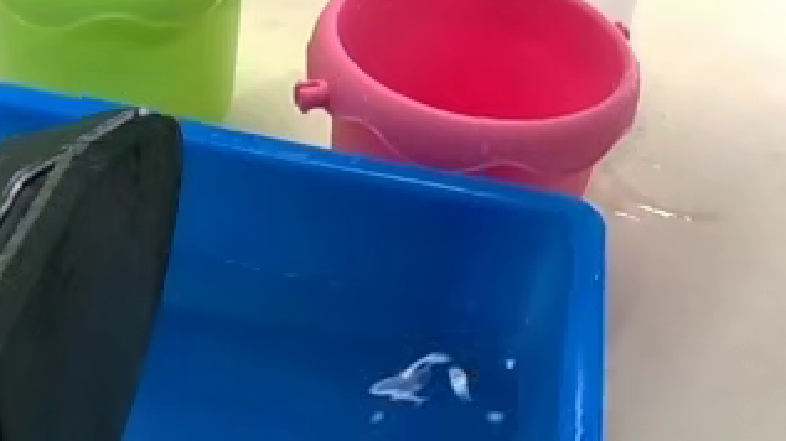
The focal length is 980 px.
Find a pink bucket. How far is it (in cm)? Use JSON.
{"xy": [469, 68], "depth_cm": 37.7}
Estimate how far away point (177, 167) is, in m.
0.10
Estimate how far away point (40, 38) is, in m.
0.32
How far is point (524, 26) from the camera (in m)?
0.37
